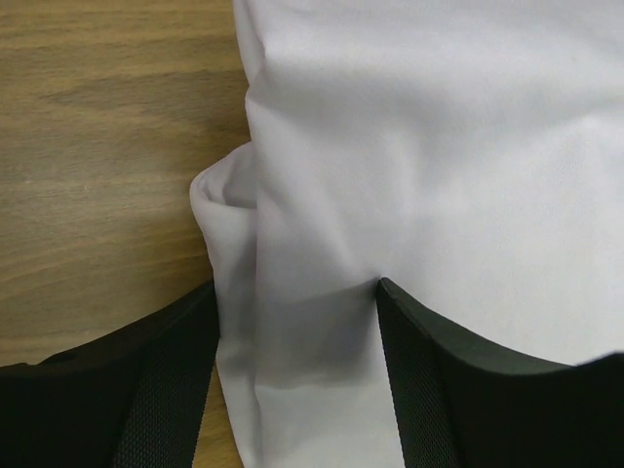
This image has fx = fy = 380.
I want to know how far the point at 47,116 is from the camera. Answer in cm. 13.0 cm from the camera.
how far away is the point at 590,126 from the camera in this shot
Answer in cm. Its depth is about 15.4 cm.
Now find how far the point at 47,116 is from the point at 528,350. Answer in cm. I'd say 21.3 cm.
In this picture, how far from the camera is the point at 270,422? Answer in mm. I'd estimate 151 mm.
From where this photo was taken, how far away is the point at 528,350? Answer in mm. Close to 169 mm.
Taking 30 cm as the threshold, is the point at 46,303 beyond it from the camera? no
